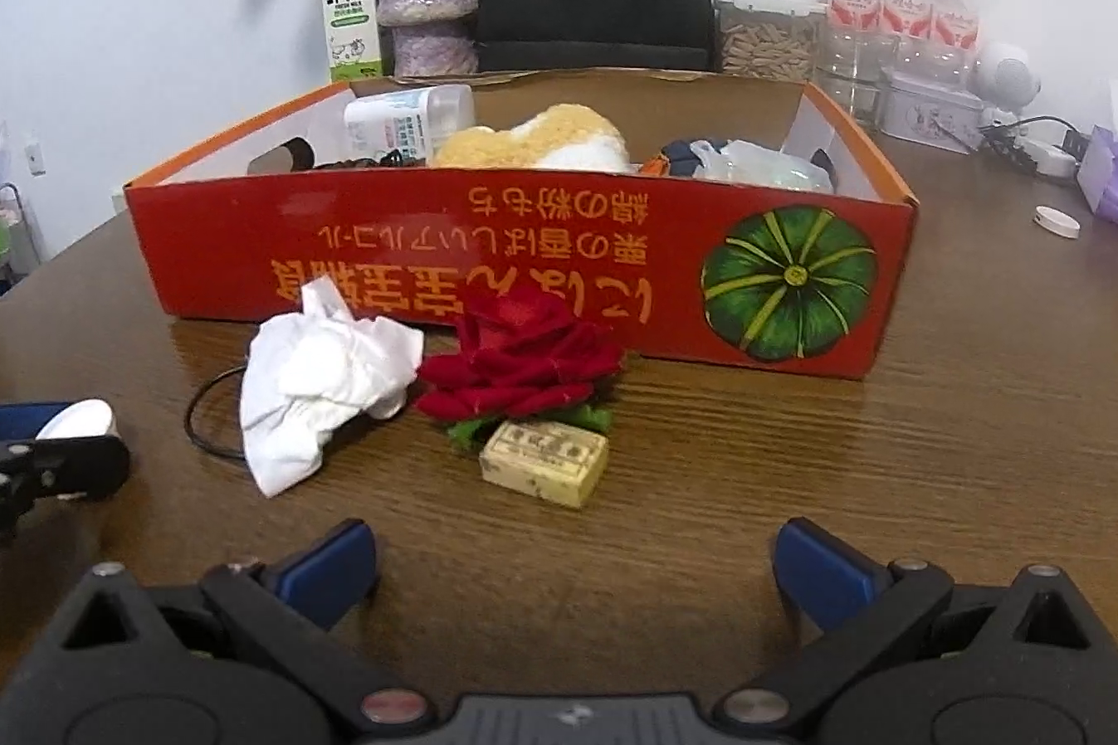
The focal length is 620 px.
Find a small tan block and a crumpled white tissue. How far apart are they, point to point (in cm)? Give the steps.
Small tan block: pixel (544, 463), depth ≈ 17.1 cm
Crumpled white tissue: pixel (319, 377), depth ≈ 18.4 cm
Offset across the image ≈ 7.6 cm
Depth offset = 18.4 − 17.1 = 1.3 cm
Distance = √(offset across the image² + depth offset²) = √(7.6² + 1.3²) = 7.7 cm
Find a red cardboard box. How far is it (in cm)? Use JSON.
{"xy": [492, 270], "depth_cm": 21.5}
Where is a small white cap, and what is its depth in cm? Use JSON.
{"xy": [1056, 220], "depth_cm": 35.7}
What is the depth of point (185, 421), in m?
0.192
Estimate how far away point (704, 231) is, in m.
0.191
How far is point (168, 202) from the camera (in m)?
0.219
